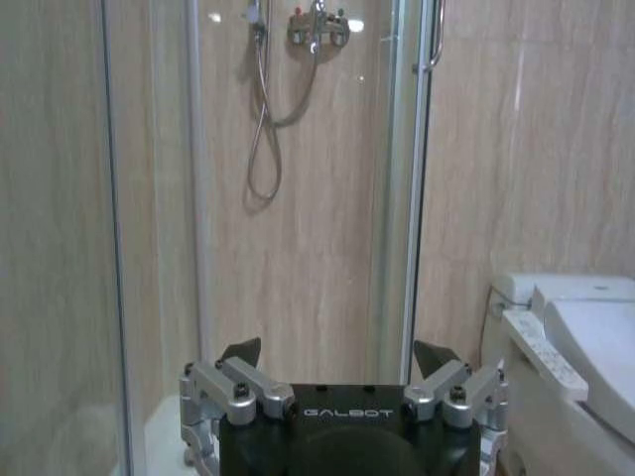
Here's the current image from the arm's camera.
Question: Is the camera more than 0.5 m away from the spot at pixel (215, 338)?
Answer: yes

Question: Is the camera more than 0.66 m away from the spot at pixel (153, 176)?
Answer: yes

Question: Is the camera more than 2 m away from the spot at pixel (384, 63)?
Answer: no

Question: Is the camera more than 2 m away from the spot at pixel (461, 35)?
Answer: no

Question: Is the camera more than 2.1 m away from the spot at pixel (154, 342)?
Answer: no

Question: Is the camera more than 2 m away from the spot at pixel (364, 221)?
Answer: no

